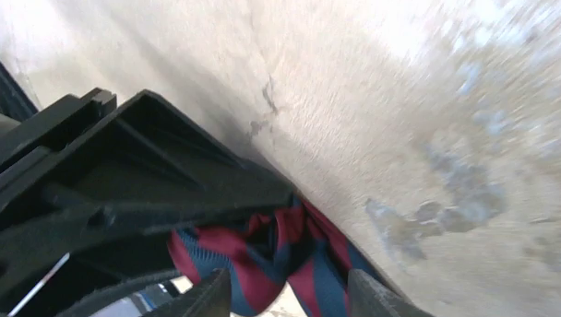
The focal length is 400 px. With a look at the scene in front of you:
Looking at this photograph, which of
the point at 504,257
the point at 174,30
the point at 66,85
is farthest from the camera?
the point at 66,85

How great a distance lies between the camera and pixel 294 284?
0.193m

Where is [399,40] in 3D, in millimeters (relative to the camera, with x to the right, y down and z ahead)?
(37, -36, 124)

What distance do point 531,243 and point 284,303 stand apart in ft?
0.507

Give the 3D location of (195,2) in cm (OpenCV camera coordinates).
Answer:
(-3.9, -7.2, 18.9)

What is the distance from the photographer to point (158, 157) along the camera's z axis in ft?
0.543

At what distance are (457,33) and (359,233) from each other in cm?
9.0

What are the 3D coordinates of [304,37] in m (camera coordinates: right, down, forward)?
(0.009, -0.045, 0.150)

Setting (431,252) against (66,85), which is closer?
(431,252)

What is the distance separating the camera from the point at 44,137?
6.09 inches

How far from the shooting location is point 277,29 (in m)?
0.158

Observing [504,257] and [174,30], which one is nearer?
[504,257]

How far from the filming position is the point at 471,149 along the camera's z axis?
0.120m

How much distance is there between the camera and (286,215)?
0.174m

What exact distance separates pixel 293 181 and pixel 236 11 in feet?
0.258

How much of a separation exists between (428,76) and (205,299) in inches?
3.59

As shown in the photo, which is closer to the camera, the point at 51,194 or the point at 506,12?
the point at 506,12

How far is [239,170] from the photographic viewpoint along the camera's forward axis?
0.593 feet

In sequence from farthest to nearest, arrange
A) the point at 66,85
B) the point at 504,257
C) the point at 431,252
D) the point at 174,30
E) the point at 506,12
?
the point at 66,85 > the point at 174,30 > the point at 431,252 > the point at 504,257 > the point at 506,12

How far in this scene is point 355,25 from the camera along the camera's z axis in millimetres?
133

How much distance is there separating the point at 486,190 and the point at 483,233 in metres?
0.016

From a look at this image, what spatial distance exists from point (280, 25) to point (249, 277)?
0.329 ft

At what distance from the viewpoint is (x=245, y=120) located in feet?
0.641
